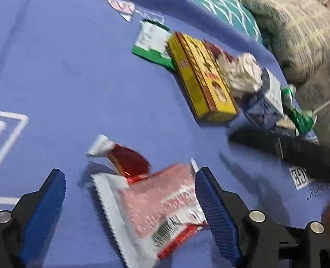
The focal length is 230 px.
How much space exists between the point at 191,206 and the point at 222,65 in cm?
20.9

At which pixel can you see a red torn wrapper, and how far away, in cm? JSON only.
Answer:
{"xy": [130, 160], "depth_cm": 15.5}

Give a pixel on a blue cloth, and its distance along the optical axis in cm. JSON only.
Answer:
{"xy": [50, 47], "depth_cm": 18.8}

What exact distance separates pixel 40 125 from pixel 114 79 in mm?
93

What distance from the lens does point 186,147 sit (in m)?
0.215

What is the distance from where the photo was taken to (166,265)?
14.1cm

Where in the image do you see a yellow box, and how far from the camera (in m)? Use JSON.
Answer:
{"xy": [201, 77], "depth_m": 0.251}

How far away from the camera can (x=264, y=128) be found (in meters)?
0.317

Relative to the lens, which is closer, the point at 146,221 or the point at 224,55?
the point at 146,221

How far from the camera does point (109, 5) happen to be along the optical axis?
0.308 meters

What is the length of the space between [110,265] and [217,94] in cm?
20.6

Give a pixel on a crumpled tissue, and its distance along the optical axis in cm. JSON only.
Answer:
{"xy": [245, 73], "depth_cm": 29.6}

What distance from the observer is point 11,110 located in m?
0.135

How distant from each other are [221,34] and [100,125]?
423mm

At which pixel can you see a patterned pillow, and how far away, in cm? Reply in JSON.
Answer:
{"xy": [294, 29], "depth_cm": 62.6}

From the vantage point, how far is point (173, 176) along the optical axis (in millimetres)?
169

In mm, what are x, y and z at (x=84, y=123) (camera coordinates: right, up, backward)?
(-63, 8, -168)

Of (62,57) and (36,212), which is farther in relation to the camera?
(62,57)

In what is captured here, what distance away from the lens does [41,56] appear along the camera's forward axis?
0.176m

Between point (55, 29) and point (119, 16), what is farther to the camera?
point (119, 16)

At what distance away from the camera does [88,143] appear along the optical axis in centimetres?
16.0

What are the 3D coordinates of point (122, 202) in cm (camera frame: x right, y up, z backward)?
(-2.6, -4.5, -13.9)
